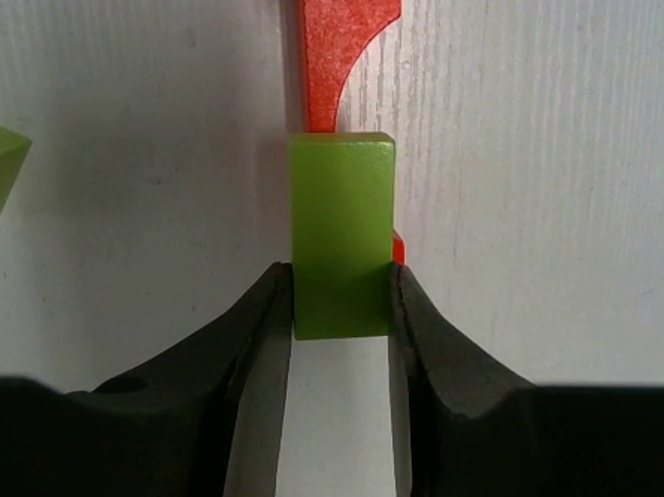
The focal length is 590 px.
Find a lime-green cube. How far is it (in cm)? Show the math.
Location: (340, 232)
Opposite edges: (341, 133), (341, 338)
Apparent size = 338 - 133 = 205 px
Real size ≈ 5.1 cm
Depth = focal length * real size / apparent size = 590 * 5.1 / 205 = 14.7 cm
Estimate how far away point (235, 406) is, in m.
0.075
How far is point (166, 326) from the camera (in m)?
0.181
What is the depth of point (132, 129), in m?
0.163
